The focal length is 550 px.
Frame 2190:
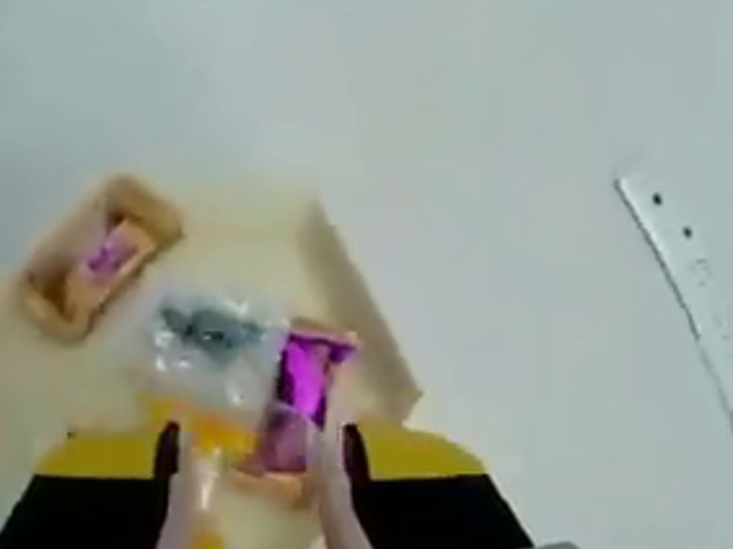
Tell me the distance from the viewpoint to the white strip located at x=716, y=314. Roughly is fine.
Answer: 34 cm
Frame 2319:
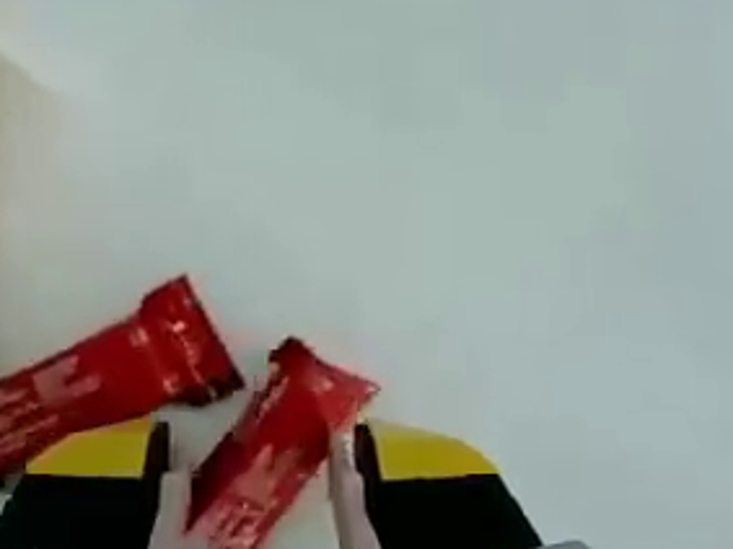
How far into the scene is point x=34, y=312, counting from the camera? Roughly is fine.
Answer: 15 cm
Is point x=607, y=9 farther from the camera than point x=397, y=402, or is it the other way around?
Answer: point x=607, y=9
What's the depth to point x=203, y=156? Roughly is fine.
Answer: 17 cm
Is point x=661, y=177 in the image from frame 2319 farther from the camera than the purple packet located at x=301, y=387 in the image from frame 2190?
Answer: nope
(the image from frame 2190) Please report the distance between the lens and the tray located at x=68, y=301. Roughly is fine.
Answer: 24 cm
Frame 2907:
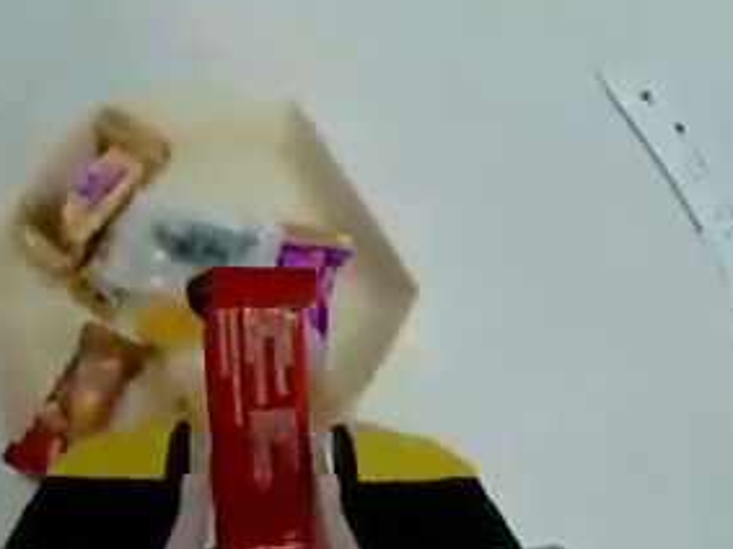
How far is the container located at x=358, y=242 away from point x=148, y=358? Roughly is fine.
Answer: 12 cm
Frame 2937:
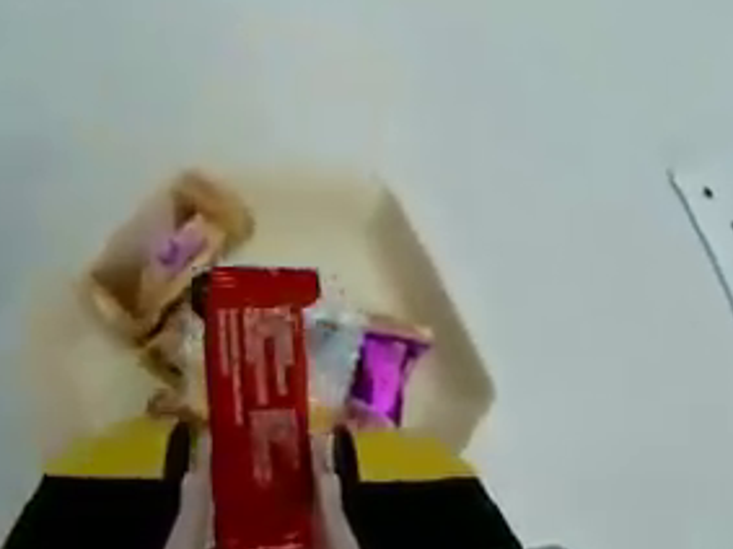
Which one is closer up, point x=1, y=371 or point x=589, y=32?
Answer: point x=1, y=371
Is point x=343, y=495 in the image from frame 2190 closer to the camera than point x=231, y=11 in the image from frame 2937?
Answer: yep
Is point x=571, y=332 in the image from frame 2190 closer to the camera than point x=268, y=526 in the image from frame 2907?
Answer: nope
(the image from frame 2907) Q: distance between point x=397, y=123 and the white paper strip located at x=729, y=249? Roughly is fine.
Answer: 25 cm
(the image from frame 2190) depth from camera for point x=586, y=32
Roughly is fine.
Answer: 42 cm
